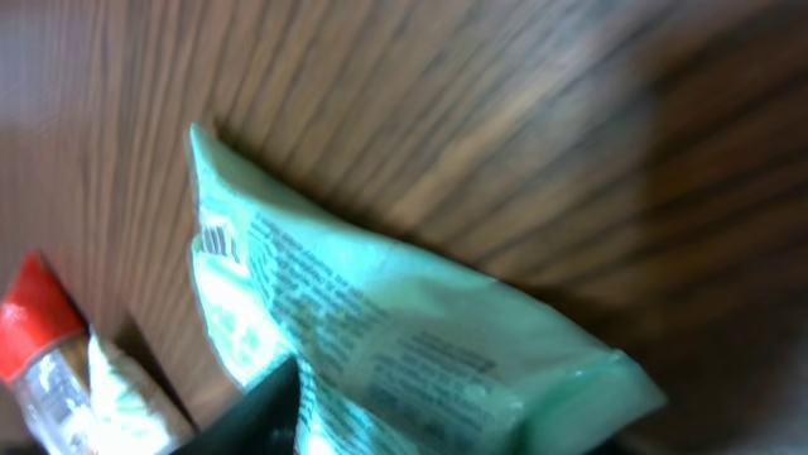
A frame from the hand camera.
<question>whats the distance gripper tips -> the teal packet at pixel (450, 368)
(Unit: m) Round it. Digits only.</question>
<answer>0.02</answer>
